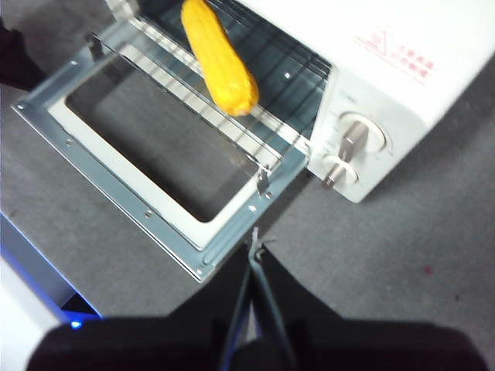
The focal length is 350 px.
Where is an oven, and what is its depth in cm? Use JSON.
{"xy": [418, 45], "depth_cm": 20.6}
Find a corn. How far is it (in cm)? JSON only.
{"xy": [219, 58], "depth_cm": 30.9}
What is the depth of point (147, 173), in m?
0.41
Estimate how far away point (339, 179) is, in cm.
33.3
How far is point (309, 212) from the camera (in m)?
0.39
